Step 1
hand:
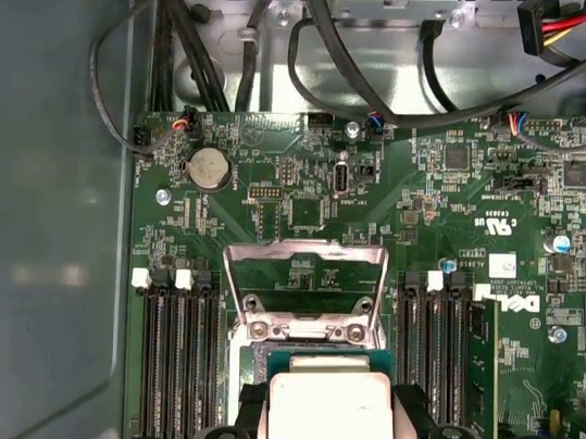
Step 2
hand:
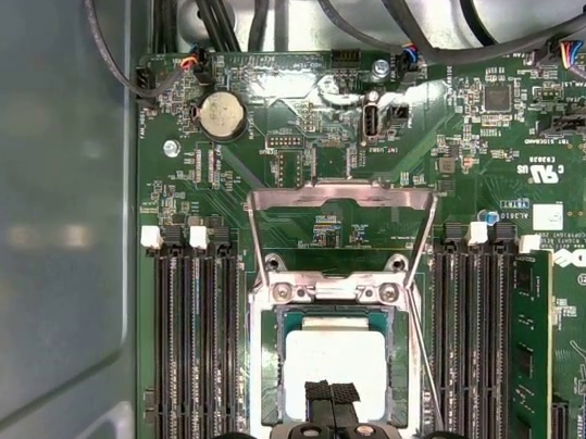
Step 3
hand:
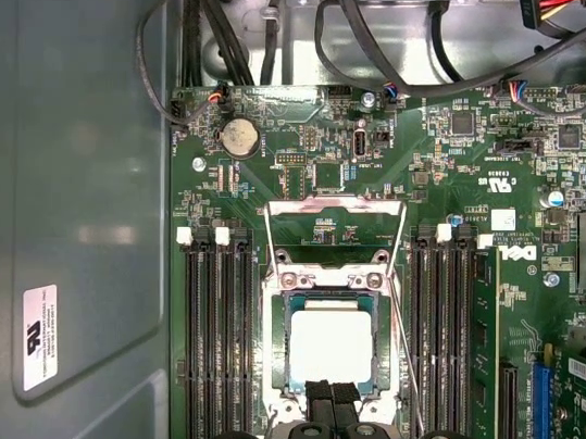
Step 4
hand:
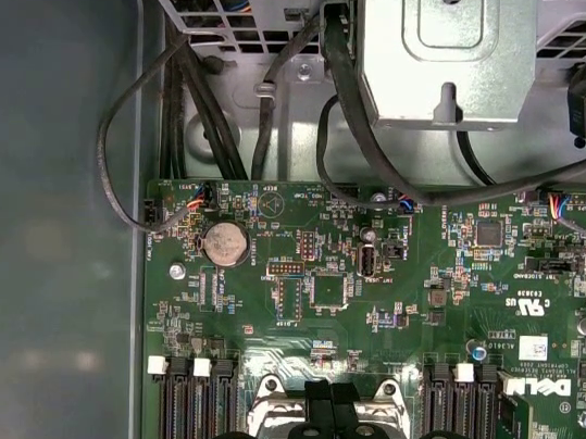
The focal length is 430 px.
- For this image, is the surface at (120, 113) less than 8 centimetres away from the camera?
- no
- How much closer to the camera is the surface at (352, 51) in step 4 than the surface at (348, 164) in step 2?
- 5.5 centimetres
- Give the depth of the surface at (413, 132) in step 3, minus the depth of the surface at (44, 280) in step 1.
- 8.3 centimetres
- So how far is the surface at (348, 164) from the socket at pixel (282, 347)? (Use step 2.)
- 8.6 centimetres
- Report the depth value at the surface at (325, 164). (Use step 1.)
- 21.6 centimetres
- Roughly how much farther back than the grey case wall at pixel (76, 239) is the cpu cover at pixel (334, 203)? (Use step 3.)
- 7.5 centimetres
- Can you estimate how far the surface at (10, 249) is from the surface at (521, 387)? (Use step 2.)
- 19.1 centimetres
